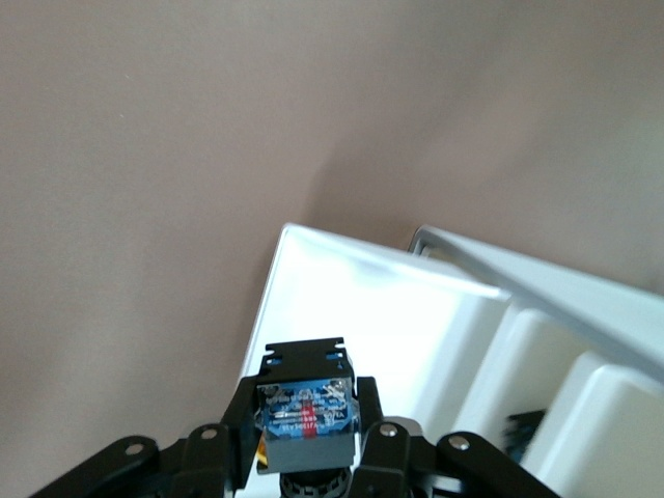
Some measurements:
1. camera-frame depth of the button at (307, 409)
It's 138 millimeters away.
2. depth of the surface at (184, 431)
It's 402 millimeters away.
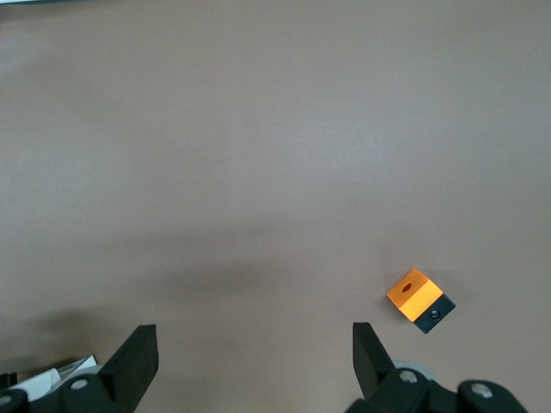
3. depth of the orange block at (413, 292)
It's 549 millimeters away.
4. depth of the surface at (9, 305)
It's 657 millimeters away.
